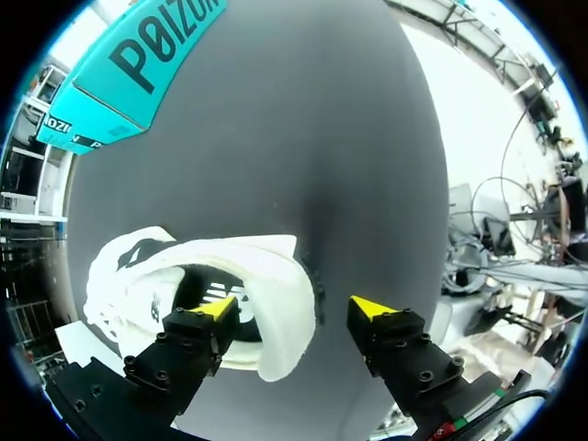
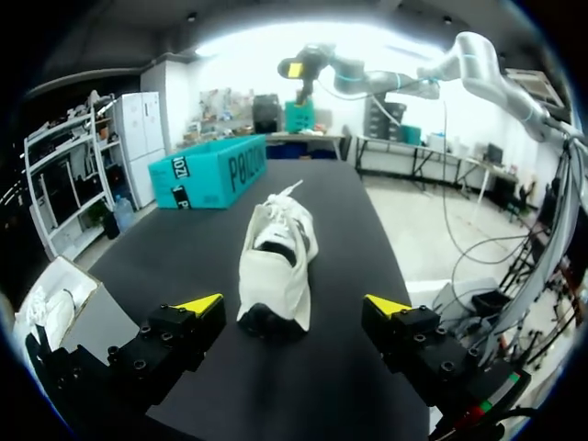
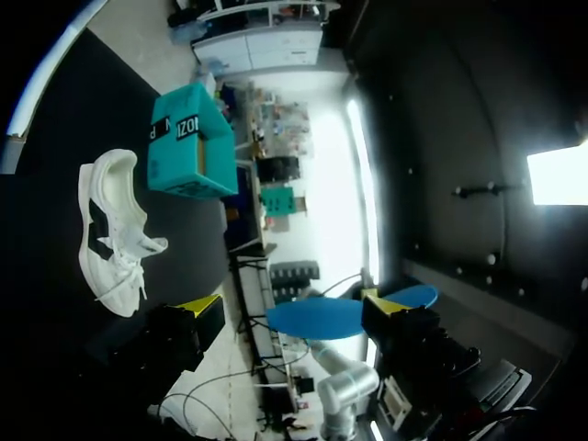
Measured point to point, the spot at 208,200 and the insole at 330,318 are 29.9 in apart.
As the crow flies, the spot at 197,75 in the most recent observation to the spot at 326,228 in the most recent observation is 129.4 in.
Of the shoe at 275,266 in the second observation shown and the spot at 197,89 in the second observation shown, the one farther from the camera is the spot at 197,89 in the second observation shown.
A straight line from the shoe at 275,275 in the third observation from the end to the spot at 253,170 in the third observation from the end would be 4.8 in long.
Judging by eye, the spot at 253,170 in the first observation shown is 7.3 in from the camera.
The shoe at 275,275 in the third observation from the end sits 3.8 in from the camera.
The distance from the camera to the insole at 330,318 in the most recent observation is 10.2 in.
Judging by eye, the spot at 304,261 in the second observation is 8.7 in from the camera.
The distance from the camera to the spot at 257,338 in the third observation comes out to 126.7 in.
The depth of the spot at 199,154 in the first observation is 7.4 in.
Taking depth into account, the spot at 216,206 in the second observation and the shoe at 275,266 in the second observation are 16.1 in apart.
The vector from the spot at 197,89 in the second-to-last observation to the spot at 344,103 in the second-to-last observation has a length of 106.9 in.
